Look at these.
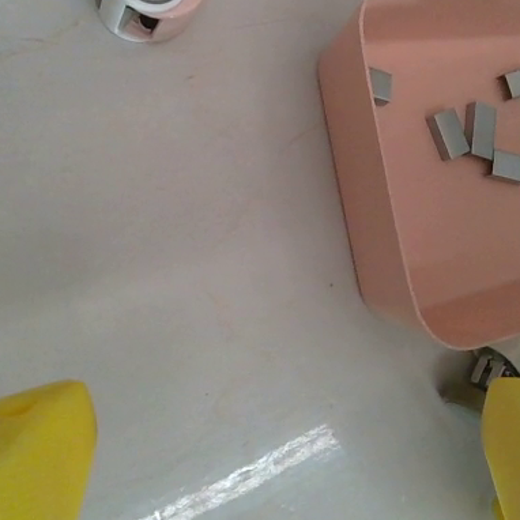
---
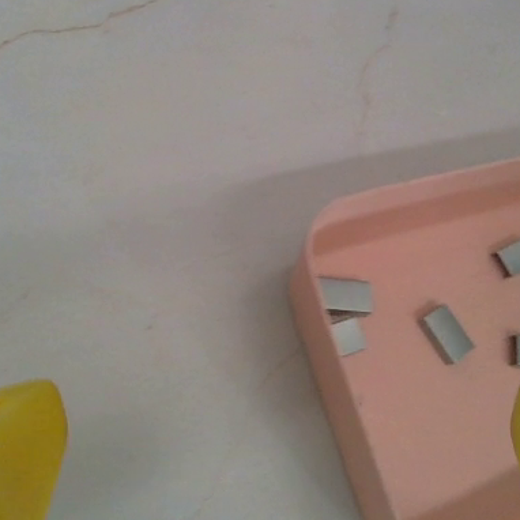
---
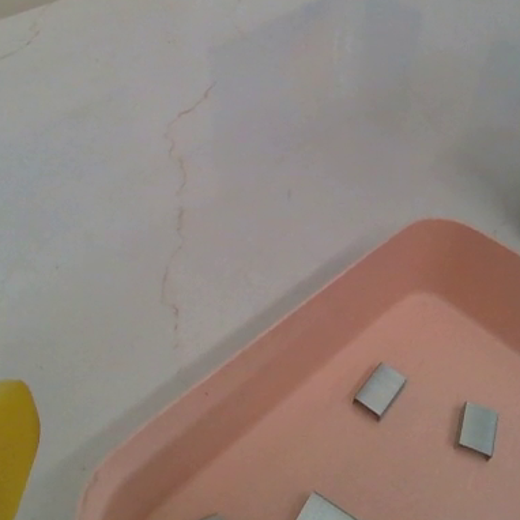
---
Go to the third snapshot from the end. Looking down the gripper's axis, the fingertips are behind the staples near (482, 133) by 16.2 cm.
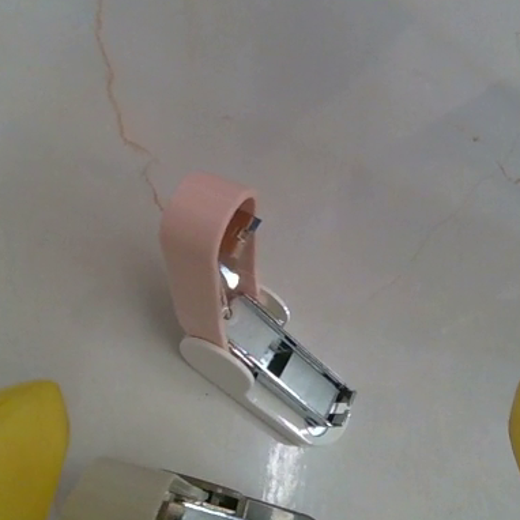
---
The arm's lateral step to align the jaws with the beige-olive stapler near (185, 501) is 2.6 cm to the left.
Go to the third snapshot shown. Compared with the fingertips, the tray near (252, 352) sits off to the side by 1.1 cm to the left.
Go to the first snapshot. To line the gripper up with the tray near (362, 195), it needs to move 2.7 cm to the right.
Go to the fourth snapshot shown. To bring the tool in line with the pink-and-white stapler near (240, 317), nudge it left.
